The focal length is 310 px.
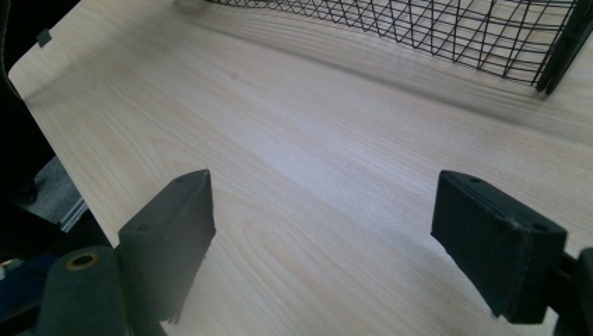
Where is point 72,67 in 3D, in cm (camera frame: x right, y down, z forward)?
(-27.3, -12.2, 36.7)

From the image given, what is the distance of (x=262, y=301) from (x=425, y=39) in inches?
7.15

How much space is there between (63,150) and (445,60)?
1.087 ft

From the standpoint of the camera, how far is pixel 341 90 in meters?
0.196

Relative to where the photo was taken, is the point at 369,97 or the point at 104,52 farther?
the point at 104,52

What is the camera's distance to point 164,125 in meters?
0.248

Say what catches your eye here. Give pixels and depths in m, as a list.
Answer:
- basket (488, 42): 0.173 m

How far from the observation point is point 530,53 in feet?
0.526

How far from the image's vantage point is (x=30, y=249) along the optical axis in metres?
0.425

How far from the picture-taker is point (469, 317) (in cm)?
12.1

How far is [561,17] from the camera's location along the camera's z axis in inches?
6.41

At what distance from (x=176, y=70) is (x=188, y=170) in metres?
0.115

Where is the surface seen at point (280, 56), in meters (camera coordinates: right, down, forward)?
(-0.012, -0.085, 0.233)

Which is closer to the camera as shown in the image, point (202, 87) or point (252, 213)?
point (252, 213)

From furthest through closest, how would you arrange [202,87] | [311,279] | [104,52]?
1. [104,52]
2. [202,87]
3. [311,279]

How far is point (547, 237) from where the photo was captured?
6.0 cm

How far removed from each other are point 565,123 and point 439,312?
0.104 metres

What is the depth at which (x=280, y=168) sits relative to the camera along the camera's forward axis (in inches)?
7.36
